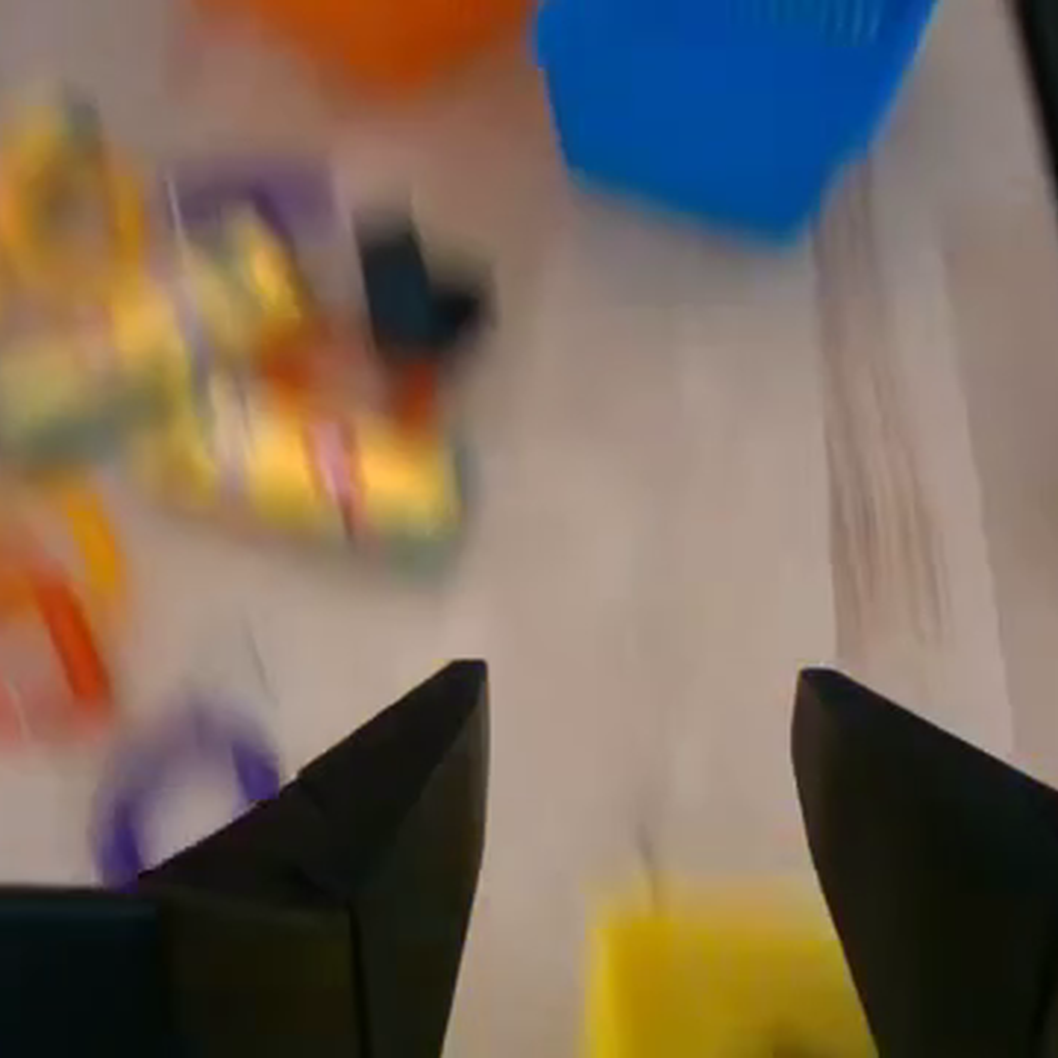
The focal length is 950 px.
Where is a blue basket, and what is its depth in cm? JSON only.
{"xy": [724, 98], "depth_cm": 28.8}
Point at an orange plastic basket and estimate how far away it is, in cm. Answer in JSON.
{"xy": [383, 45], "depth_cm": 35.1}
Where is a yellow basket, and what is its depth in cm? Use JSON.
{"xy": [718, 965], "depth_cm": 22.1}
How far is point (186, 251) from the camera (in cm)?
31.5
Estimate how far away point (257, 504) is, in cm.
26.2
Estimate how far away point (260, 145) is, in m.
0.356
